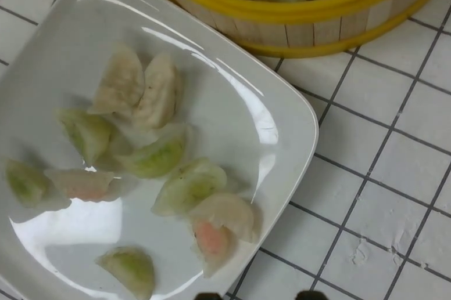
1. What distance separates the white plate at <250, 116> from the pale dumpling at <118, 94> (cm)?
About 9.9 centimetres.
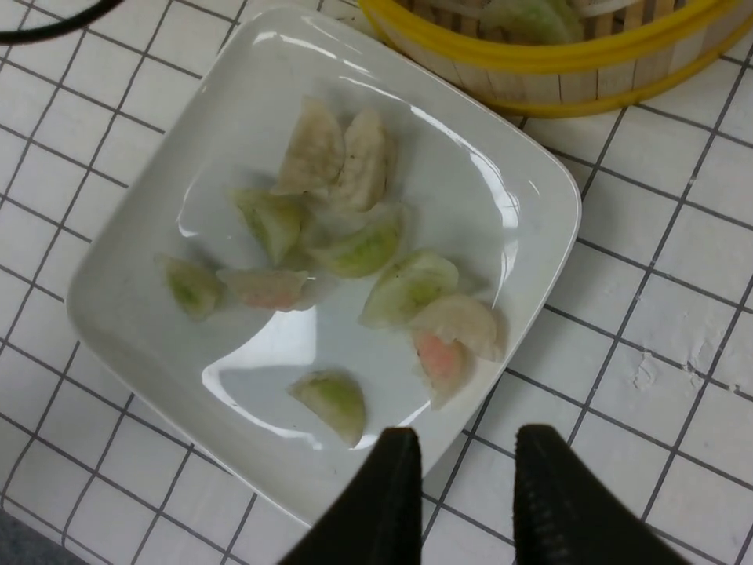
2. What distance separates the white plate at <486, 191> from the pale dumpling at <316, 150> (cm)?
About 9.8 centimetres.
